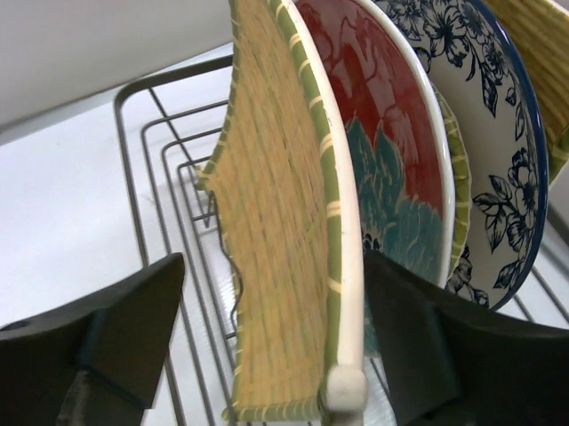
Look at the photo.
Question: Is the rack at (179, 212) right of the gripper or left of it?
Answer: Left

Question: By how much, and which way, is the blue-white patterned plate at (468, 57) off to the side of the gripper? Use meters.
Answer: Right 0.092 meters

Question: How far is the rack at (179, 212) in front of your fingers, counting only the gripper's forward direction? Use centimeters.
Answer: 14.4 centimeters

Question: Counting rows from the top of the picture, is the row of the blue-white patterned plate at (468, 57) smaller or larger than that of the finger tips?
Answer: Smaller

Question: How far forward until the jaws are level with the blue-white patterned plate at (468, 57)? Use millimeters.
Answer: 82 millimeters

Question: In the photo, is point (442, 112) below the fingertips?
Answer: No

